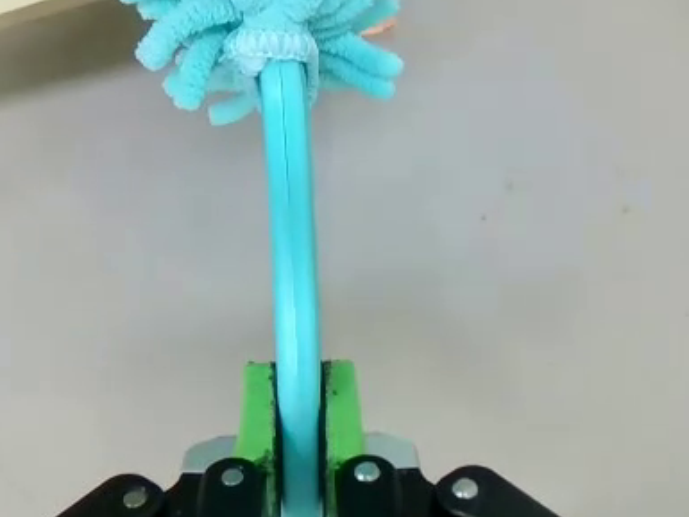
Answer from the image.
Tell me which of the point at (512, 321) and the duster handle at (294, 269) sits nearer to the lens.
Answer: The closer one is the duster handle at (294, 269).
From where this photo was taken, how far away is the point at (249, 15)?
Answer: It's roughly 5.1 inches from the lens.
i need the depth for the point at (188, 335)
Answer: 15.1 inches from the camera.
Next: depth of the point at (342, 122) minus depth of the point at (242, 448).
Answer: That's about 10.4 inches.
